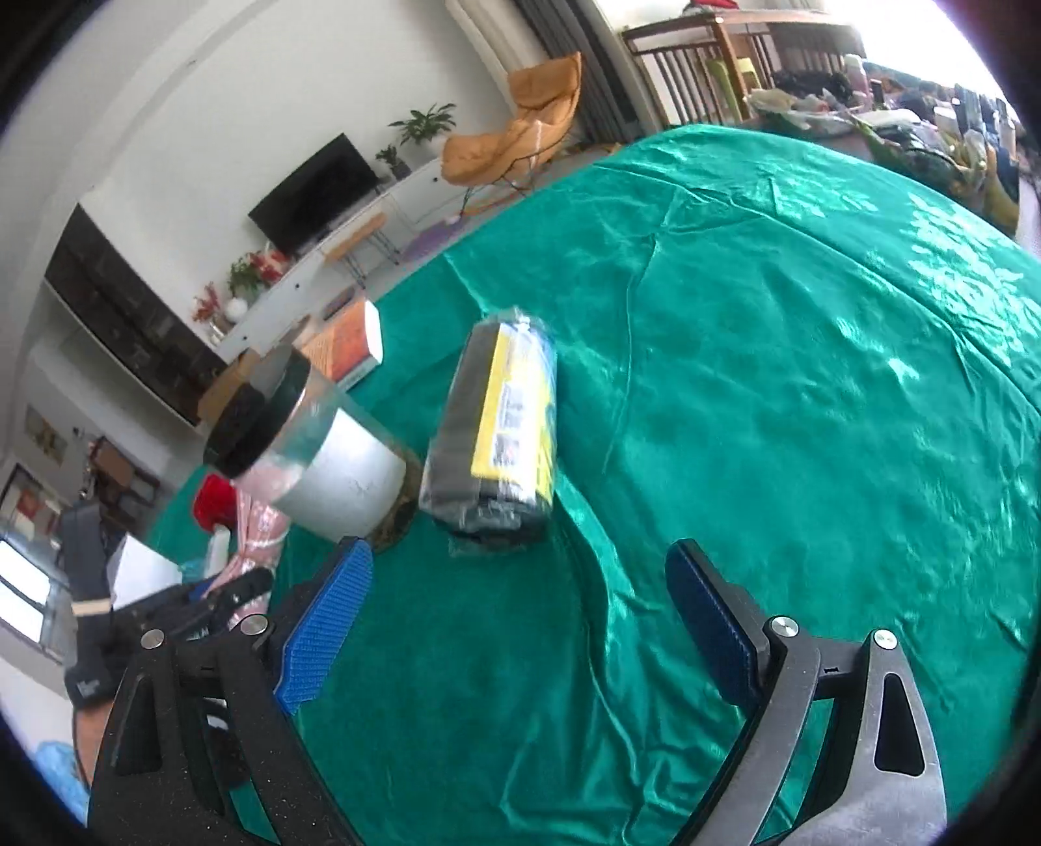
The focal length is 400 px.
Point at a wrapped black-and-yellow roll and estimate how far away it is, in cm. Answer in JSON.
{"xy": [500, 443], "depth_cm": 17.4}
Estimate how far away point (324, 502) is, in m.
0.21
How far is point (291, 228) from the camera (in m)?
2.25
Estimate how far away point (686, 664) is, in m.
0.12
